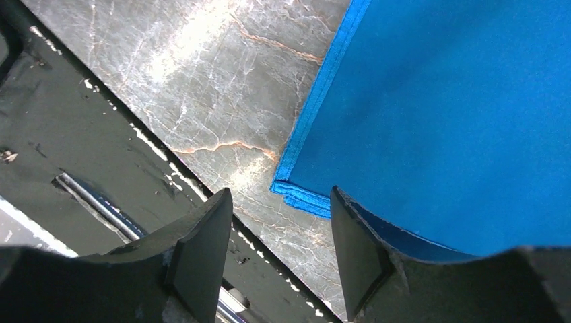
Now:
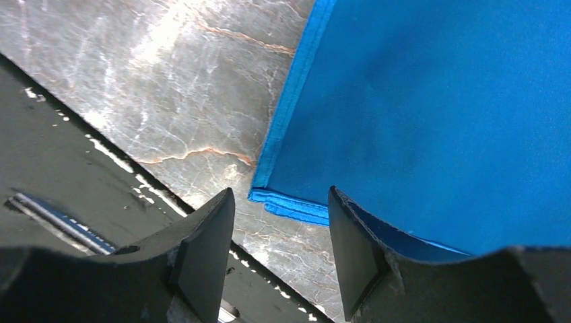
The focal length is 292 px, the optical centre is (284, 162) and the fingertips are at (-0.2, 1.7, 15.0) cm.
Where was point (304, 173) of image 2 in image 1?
[322, 169]
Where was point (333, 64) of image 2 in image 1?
[356, 73]
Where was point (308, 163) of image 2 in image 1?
[326, 161]
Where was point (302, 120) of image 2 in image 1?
[325, 120]
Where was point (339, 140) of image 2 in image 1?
[356, 141]
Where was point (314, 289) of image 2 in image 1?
[323, 283]
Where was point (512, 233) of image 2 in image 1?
[514, 236]
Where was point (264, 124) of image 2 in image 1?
[289, 123]
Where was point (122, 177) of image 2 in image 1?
[156, 165]
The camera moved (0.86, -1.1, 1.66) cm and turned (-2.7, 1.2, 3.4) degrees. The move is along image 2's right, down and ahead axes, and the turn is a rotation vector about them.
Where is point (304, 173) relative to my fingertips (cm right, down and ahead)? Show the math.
In image 1: (322, 169)
Lens distortion: small
Without the rotation = (322, 169) rotated by (2.7, -1.2, -3.4) degrees = (316, 153)
Disparity in y = 153 - 173 = -20 px
Pixels from centre = 153 - 162 = -9 px
Depth = (focal length * move down - pixels from centre * move ahead) / disparity = (292 * (-1.1) - (-9) * 1.66) / (-20) = (-321.2 - (-14.94)) / (-20) = -306.26 / (-20) = 15.3 cm
Right of the camera = (x - centre x) * depth / focal length = (304 - 284) * 15.3 / 292 = 1.0 cm
Down from the camera = (y - centre y) * depth / focal length = (173 - 162) * 15.3 / 292 = 0.6 cm
Offset = (right, down, depth) - fingertips = (1.0, 0.6, 15.3) - (-0.2, 1.7, 15.0) = (1.2, -1.1, 0.3) cm
Between the fingers? maybe
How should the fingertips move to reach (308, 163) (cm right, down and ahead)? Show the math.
In image 1: (326, 161)
Lens distortion: small
Without the rotation = (326, 161) rotated by (2.7, -1.2, -3.4) degrees = (319, 145)
Disparity in y = 145 - 163 = -18 px
Pixels from centre = 145 - 162 = -17 px
Depth = (focal length * move down - pixels from centre * move ahead) / disparity = (292 * (-1.1) - (-17) * 1.66) / (-18) = (-321.2 - (-28.22)) / (-18) = -292.98 / (-18) = 16.3 cm
Right of the camera = (x - centre x) * depth / focal length = (308 - 284) * 16.3 / 292 = 1.3 cm
Down from the camera = (y - centre y) * depth / focal length = (163 - 162) * 16.3 / 292 = 0.1 cm
Offset = (right, down, depth) - fingertips = (1.3, 0.1, 16.3) - (-0.2, 1.7, 15.0) = (1.5, -1.6, 1.3) cm
Between the fingers? no
